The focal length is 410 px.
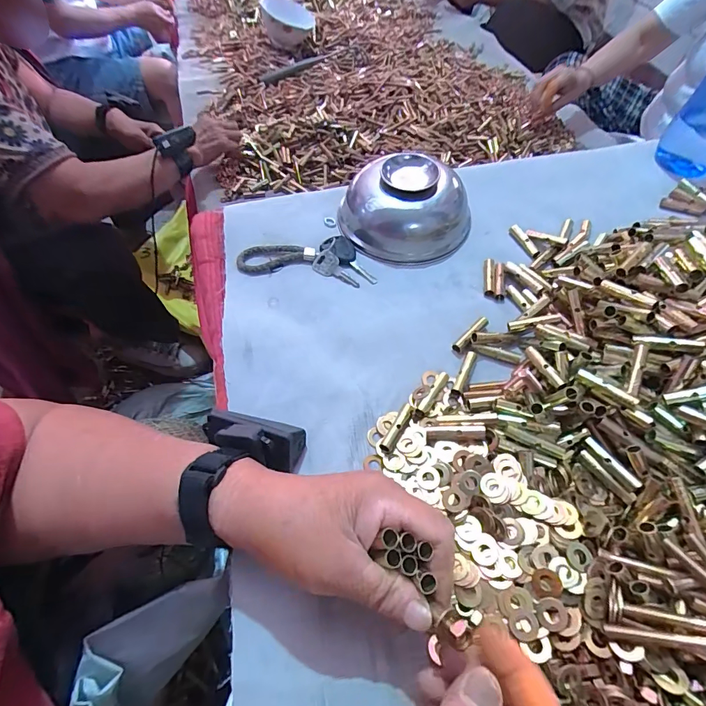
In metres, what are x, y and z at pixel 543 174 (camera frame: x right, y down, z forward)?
(0.221, -0.207, 0.473)

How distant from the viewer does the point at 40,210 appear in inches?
25.85

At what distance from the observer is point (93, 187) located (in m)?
0.62

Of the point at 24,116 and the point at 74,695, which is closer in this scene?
the point at 74,695

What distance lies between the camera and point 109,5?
3.701 ft

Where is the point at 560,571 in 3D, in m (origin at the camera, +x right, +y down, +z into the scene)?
(0.125, 0.132, 0.246)

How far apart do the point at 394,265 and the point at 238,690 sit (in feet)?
1.17

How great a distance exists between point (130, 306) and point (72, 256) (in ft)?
0.45

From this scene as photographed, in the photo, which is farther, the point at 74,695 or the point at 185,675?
the point at 185,675

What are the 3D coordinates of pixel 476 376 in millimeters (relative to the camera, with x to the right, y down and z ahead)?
(106, 20, 349)

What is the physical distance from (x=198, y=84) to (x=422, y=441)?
3.690 ft

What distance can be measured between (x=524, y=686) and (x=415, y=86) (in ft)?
3.45

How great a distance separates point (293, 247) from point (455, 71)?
3.074 feet

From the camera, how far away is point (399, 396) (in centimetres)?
33.6

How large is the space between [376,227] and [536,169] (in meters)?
0.22

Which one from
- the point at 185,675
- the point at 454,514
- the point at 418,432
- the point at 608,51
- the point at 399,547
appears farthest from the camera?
the point at 608,51

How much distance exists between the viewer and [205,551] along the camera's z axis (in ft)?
1.25

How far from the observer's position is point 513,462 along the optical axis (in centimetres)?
29.2

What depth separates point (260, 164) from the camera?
81.7 centimetres

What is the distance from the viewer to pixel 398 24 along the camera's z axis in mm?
1304

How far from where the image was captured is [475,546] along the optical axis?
26.6cm

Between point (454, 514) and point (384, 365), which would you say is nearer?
point (454, 514)

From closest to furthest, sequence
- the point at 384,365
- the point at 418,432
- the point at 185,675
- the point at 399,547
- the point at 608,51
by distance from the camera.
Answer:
the point at 399,547 < the point at 418,432 < the point at 384,365 < the point at 185,675 < the point at 608,51
